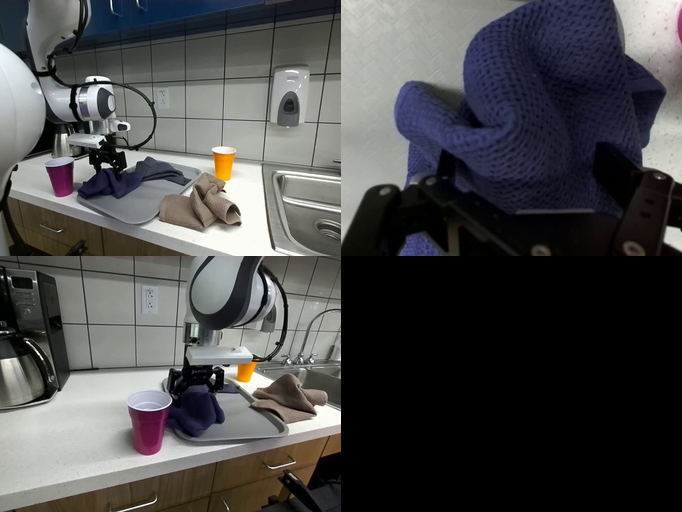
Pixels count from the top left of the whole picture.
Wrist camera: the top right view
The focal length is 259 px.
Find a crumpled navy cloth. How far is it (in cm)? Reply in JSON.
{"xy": [548, 106], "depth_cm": 12.7}
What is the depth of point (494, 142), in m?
0.12
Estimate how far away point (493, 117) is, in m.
0.12
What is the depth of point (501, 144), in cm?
11.8
